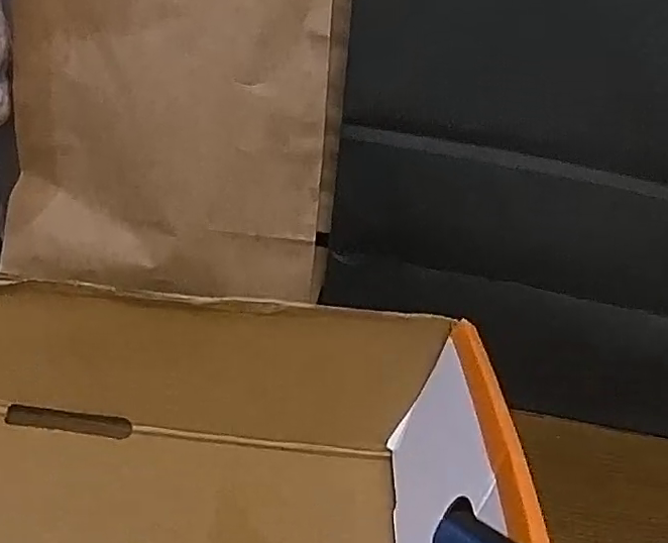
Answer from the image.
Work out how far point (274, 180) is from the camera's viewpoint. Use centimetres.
41.6
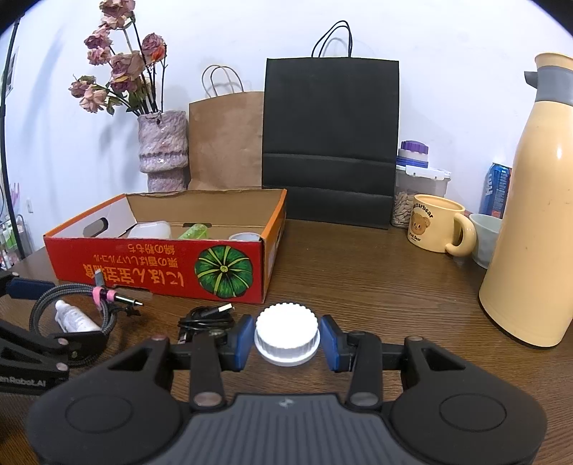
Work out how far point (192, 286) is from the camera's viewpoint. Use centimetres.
26.9
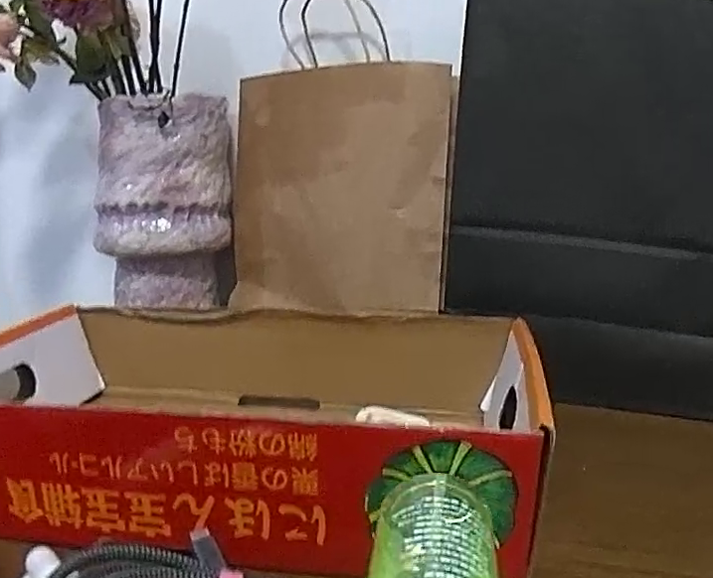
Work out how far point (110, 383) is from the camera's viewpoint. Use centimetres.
55.2
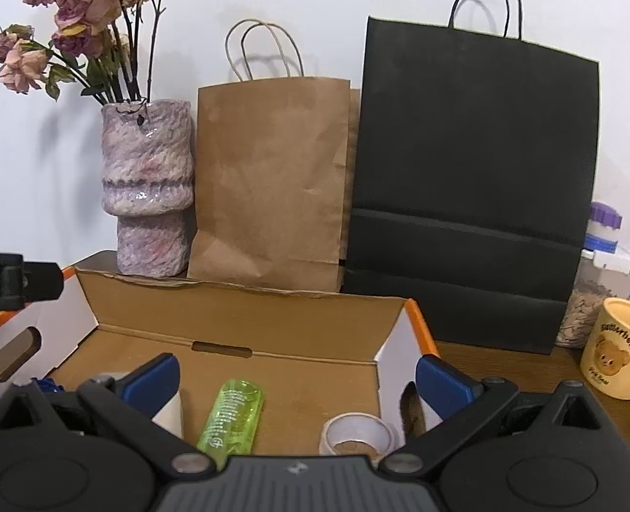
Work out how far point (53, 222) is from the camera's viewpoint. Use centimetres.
64.2
